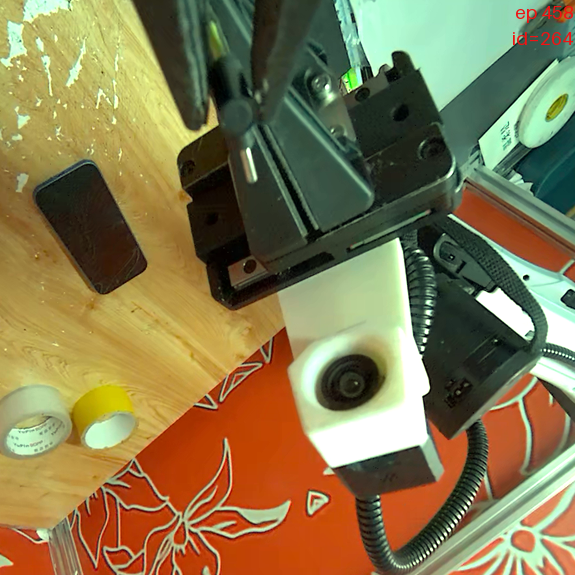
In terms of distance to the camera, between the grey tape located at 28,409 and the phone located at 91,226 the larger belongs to the grey tape.
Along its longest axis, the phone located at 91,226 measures 147 millimetres.
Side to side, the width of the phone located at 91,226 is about 73 millimetres.
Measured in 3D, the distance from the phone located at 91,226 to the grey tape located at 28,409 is 251 millimetres.
